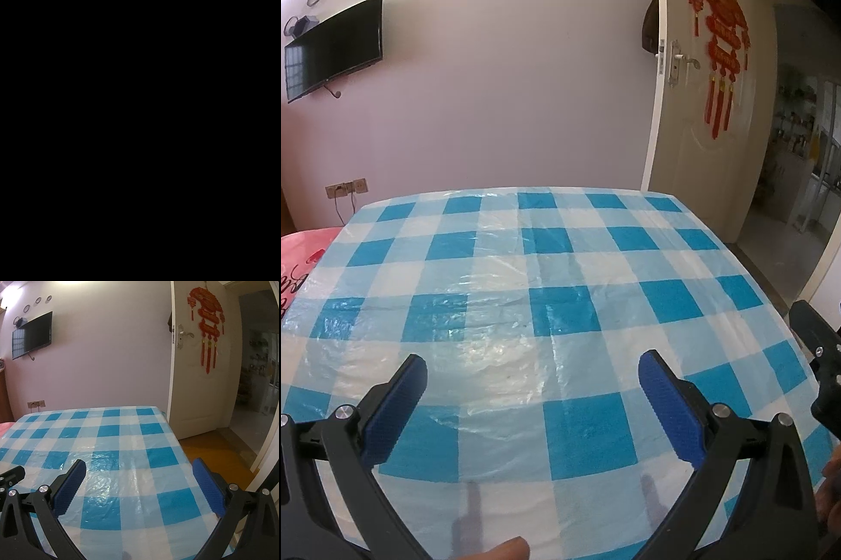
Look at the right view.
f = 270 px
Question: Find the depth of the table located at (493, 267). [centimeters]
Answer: About 26.8 centimeters.

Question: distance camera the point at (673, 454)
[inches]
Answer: About 5.6 inches.

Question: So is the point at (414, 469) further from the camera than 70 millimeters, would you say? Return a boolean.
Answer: True

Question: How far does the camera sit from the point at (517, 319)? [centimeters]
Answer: About 22.1 centimeters.

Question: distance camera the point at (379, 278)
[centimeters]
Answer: About 24.1 centimeters.

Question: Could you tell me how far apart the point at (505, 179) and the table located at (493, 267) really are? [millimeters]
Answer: About 1241 millimeters.

